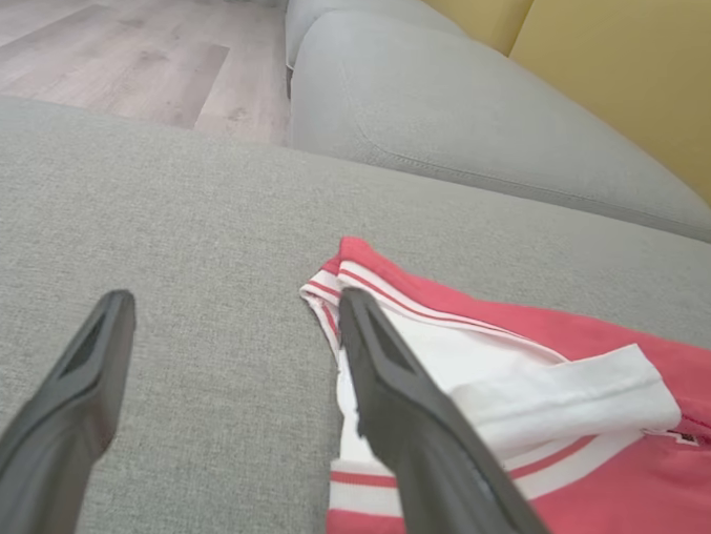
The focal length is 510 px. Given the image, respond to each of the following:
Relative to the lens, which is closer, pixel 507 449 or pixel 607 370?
pixel 507 449

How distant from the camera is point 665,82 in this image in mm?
1054

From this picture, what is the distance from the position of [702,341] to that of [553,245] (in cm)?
11.1

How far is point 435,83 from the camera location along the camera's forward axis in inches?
35.37

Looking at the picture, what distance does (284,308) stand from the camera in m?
0.272

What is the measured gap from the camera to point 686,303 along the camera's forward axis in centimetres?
41.6

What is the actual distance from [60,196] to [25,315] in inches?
4.38

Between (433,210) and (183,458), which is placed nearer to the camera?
(183,458)

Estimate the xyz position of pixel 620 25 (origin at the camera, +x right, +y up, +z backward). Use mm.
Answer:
(553, 515, -1218)

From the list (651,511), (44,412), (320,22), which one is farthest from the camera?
(320,22)

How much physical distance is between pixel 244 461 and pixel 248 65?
6.946ft

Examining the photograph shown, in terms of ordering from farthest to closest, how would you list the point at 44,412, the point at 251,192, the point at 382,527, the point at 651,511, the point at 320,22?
the point at 320,22 > the point at 251,192 > the point at 651,511 > the point at 382,527 > the point at 44,412

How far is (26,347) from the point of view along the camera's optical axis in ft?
0.657

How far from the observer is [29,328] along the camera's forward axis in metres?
0.207

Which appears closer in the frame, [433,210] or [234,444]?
[234,444]

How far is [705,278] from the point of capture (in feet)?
1.562

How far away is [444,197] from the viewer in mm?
469

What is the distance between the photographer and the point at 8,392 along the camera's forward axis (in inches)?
7.18

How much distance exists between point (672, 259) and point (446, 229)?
0.217m

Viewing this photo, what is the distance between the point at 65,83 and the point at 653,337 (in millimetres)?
1597

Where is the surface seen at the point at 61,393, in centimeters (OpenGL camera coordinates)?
(-4.3, -1.9, -6.8)

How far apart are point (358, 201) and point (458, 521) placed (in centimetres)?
34.8

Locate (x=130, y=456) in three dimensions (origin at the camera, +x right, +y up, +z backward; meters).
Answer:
(-0.085, -0.073, -0.183)
